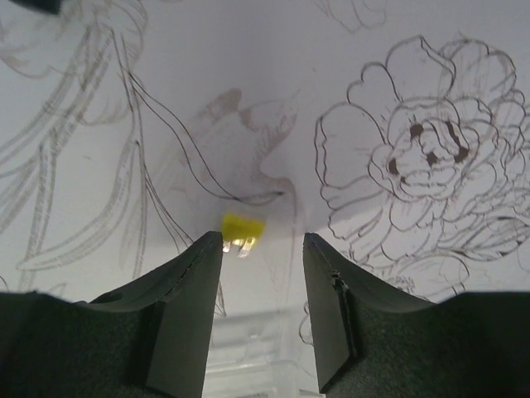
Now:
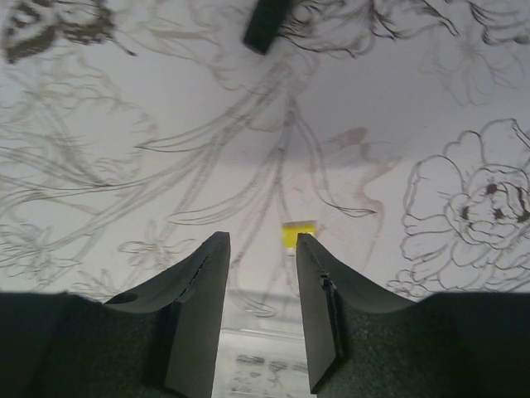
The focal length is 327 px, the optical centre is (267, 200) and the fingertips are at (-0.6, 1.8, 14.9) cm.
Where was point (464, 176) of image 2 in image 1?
[379, 122]
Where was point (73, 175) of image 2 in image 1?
out of view
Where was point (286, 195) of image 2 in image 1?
[163, 199]
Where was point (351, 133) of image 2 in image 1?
[222, 99]
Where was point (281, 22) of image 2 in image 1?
out of view
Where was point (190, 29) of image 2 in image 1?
out of view
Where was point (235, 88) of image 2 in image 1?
[43, 73]
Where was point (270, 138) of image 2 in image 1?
[117, 131]
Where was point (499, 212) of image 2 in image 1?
[433, 156]
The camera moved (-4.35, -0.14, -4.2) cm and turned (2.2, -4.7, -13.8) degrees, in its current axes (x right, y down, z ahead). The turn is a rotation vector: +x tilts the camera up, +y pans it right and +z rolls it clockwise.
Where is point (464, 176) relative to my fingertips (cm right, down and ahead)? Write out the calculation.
In image 1: (379, 122)
Lens distortion: small
Without the rotation = (379, 122) rotated by (-2.2, 4.7, 13.8) degrees = (423, 166)
Shift in x = 423 − 464 = -41 px
Pixels from centre = 423 − 267 = 156 px
Depth = (focal length × move right − pixels from centre × move ahead) ÷ shift = (327 × (-4.35) − 156 × (-4.2)) ÷ (-41) = (-1422.45 − (-655.2)) ÷ (-41) = -767.25 ÷ (-41) = 18.7 cm
Right of the camera = (x − centre x) × depth ÷ focal length = (464 − 267) × 18.7 ÷ 327 = 11.3 cm
Down from the camera = (y − centre y) × depth ÷ focal length = (176 − 200) × 18.7 ÷ 327 = -1.4 cm
From the fingertips = (right, down, depth) − fingertips = (11.3, -1.4, 18.7) − (-0.6, 1.8, 14.9) = (11.9, -3.2, 3.8) cm
Between the fingers? no
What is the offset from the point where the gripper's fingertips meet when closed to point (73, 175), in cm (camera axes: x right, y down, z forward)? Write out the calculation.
In image 1: out of view, so can't triangulate
Depth ≈ 18.5 cm
Right of the camera ≈ -11.1 cm
Down from the camera ≈ -1.5 cm
From the fingertips = (right, down, depth) − fingertips = (-11.1, -1.5, 18.5) − (-0.6, 1.8, 14.9) = (-10.5, -3.3, 3.6) cm
Between the fingers? no
